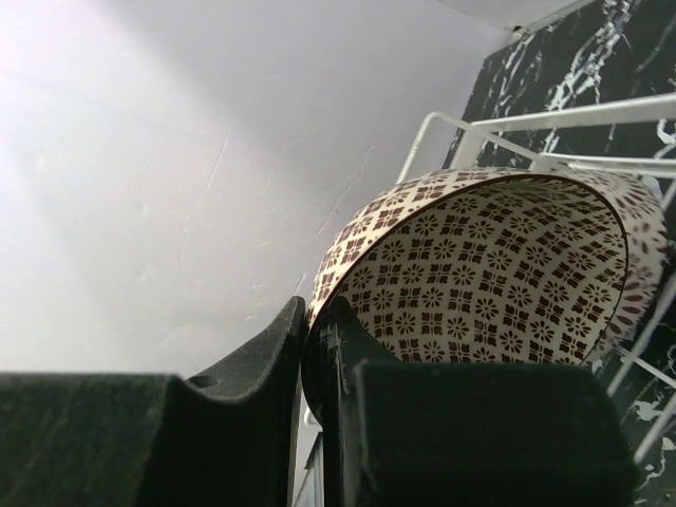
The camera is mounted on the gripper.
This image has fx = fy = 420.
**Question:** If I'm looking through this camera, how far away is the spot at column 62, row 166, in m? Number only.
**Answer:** 0.621

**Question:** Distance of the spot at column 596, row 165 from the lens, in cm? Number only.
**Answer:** 30.9

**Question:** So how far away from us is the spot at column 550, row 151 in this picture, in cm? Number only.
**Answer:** 37.0

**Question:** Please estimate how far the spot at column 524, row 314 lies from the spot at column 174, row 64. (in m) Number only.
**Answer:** 0.588

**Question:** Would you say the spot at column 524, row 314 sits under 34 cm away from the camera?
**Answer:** Yep.

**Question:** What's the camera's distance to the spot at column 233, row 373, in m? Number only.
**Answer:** 0.076

